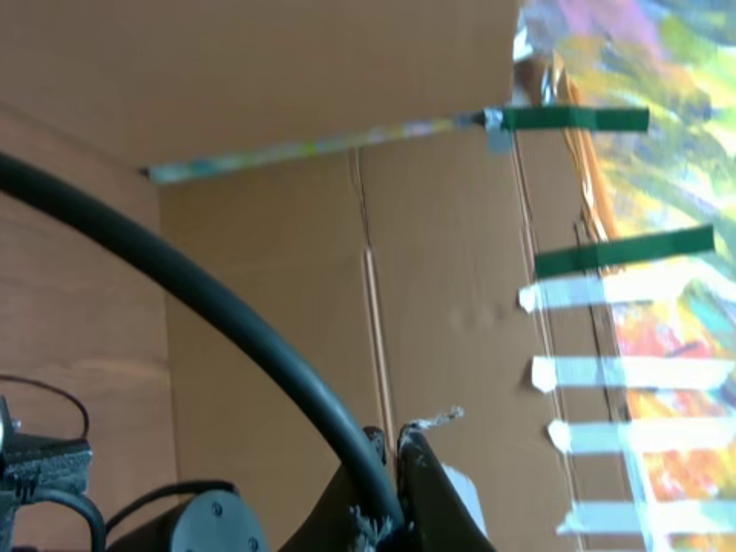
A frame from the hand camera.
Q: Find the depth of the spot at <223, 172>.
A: approximately 1.061 m
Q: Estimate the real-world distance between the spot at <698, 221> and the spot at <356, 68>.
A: approximately 0.641 m
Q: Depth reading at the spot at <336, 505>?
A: approximately 0.064 m
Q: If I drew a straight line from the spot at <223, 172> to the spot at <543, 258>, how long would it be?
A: approximately 0.670 m
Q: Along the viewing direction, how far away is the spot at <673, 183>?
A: approximately 0.852 m
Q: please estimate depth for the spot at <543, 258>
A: approximately 0.886 m
